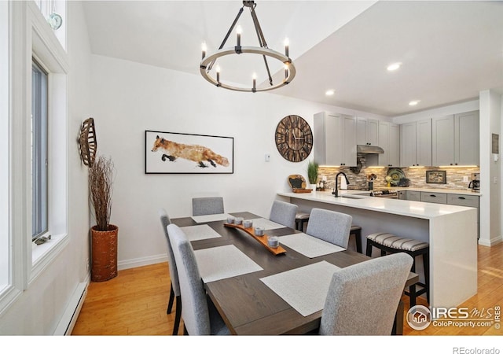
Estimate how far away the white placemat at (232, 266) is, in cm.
132.4
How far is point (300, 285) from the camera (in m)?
1.075
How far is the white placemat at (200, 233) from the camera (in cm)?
194.5
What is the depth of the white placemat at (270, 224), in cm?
223.6
